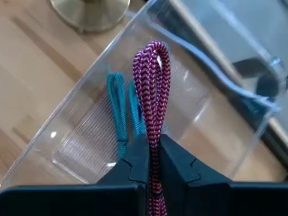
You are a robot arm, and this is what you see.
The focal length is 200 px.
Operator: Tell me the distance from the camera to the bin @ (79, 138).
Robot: 246 mm
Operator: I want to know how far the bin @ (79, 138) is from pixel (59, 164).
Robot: 41 mm
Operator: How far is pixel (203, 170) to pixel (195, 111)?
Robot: 237 mm
